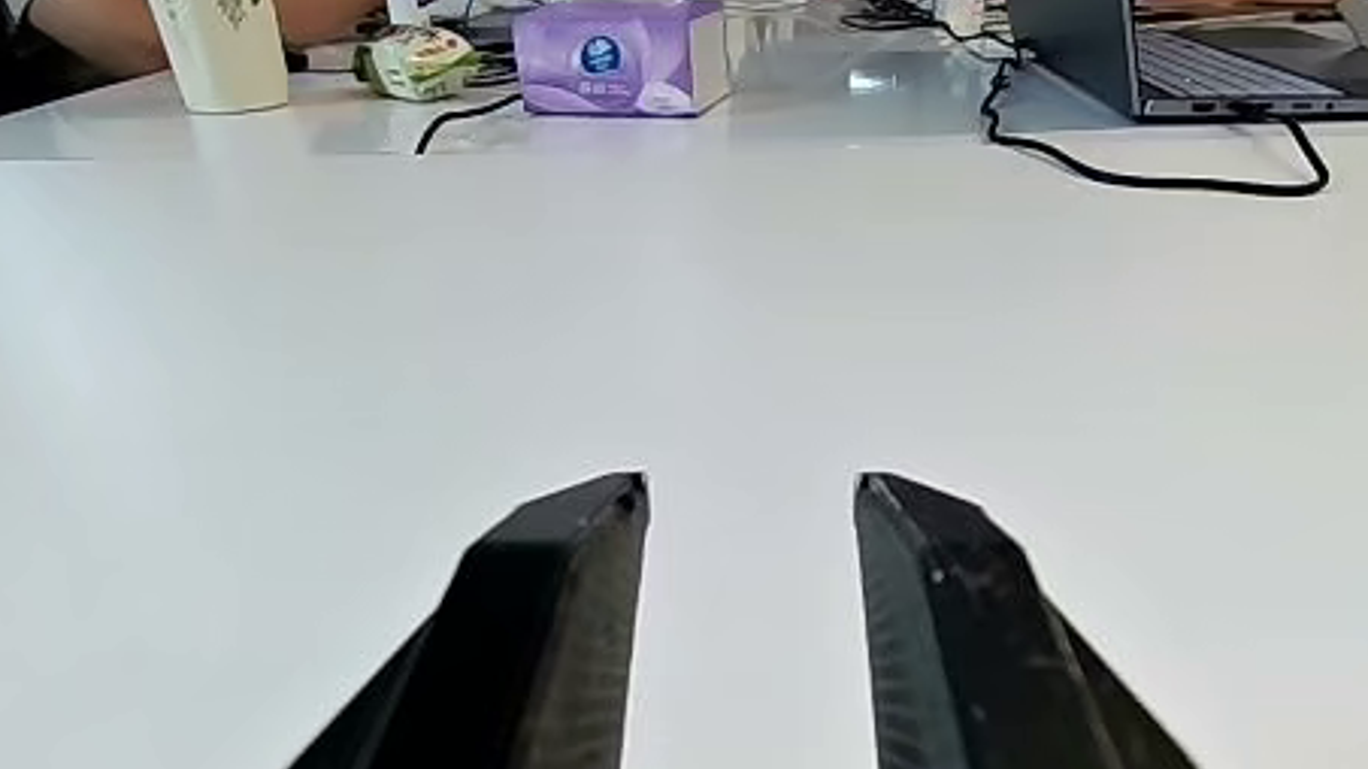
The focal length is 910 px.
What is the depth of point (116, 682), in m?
0.173
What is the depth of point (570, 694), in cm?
6.8
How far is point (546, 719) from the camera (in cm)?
6.3
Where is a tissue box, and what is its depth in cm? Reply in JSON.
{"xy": [585, 59], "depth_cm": 59.8}
